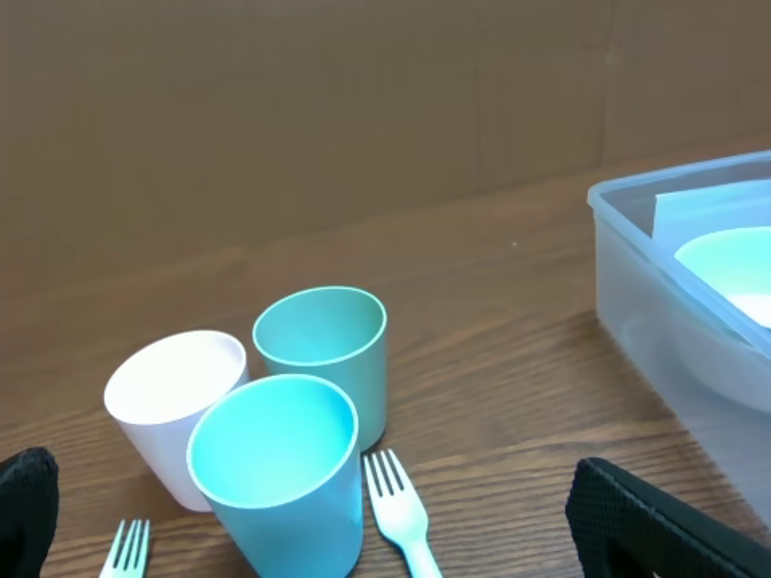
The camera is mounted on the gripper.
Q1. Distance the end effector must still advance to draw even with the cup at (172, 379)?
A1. 177 mm

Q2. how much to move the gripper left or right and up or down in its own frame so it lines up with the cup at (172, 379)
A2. 84 mm to the left, then 107 mm down

